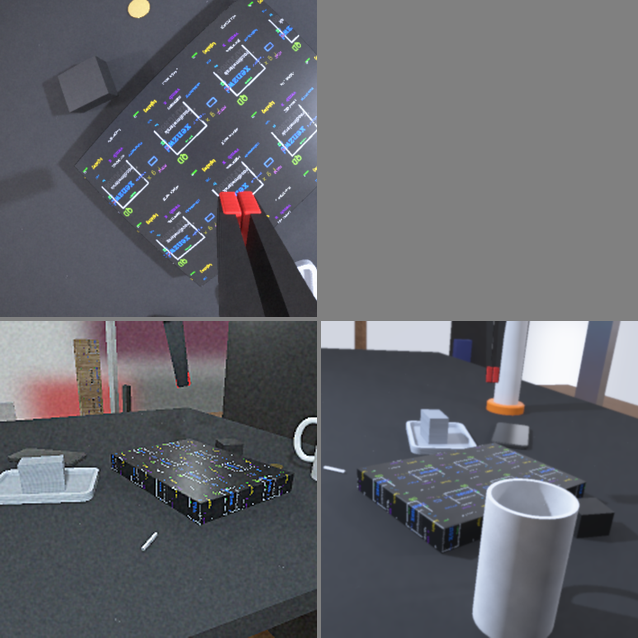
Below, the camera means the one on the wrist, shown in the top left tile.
Reaching the coin at column 139, row 8 means the fingers travel 7.5 centimeters left, 12.9 centimeters up and 17.6 centimeters forward.
